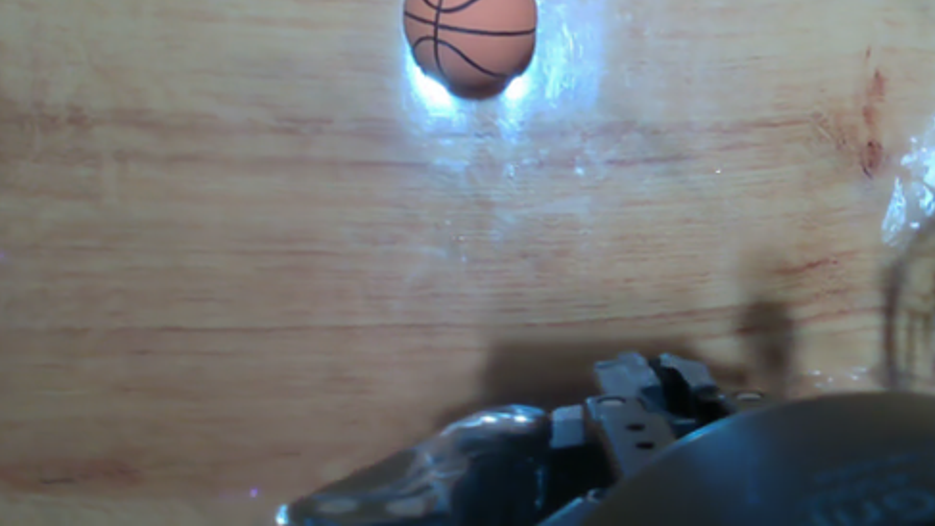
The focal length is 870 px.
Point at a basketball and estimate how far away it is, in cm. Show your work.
Position in the image: (469, 6)
Opposite edges: (404, 21), (536, 21)
Size in pixels = 536 - 404 = 132 px
True size ≈ 5.8 cm
Distance from the camera = focal length × true size / size in pixels = 870 × 5.8 / 132 = 38.2 cm
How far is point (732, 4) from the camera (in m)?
0.422
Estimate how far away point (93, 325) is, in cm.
42.6
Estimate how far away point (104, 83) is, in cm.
42.4
